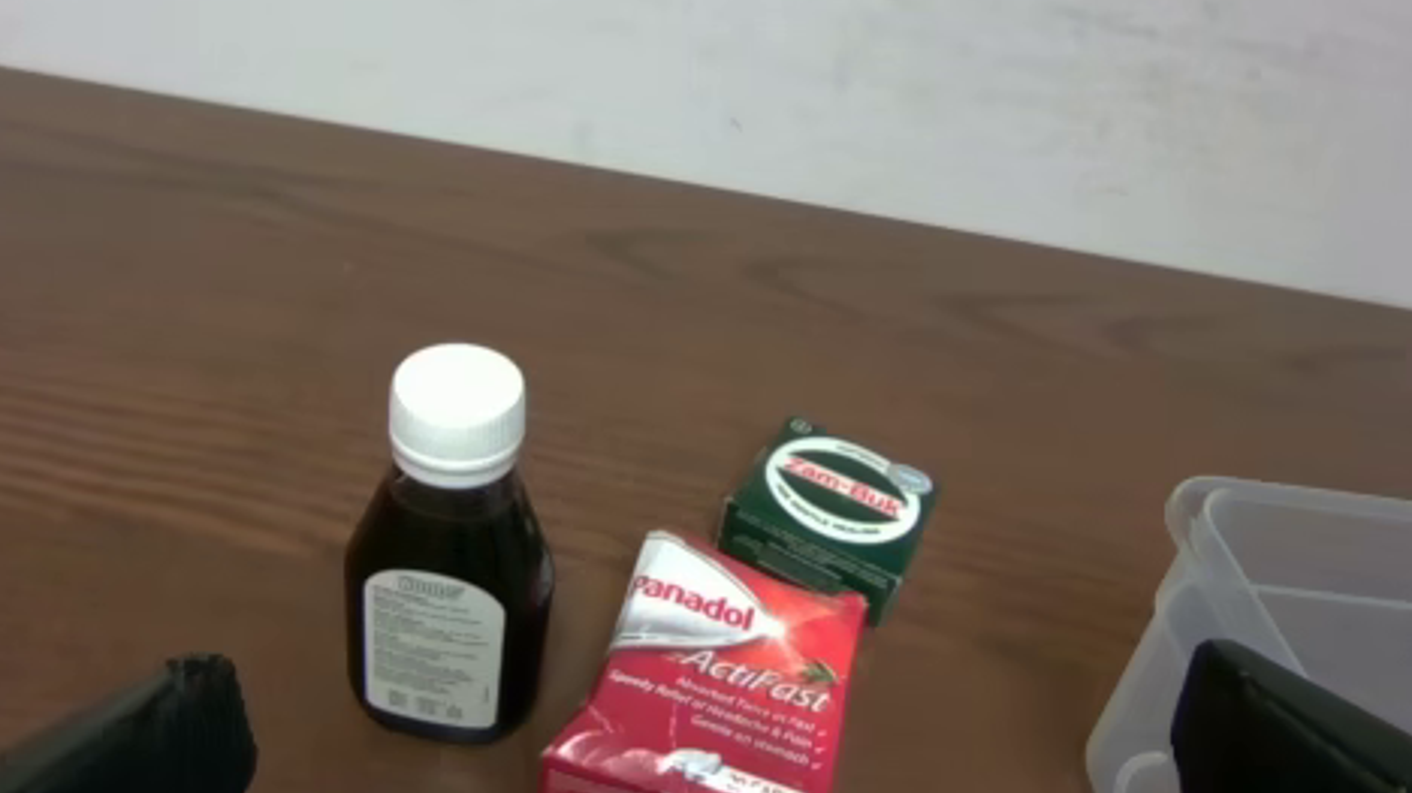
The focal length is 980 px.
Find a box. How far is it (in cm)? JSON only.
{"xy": [825, 514], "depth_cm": 33.1}
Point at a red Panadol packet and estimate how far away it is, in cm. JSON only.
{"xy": [692, 758], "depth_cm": 23.7}
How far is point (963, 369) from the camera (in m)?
0.481
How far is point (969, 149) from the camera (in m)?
0.593
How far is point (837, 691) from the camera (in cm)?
26.0
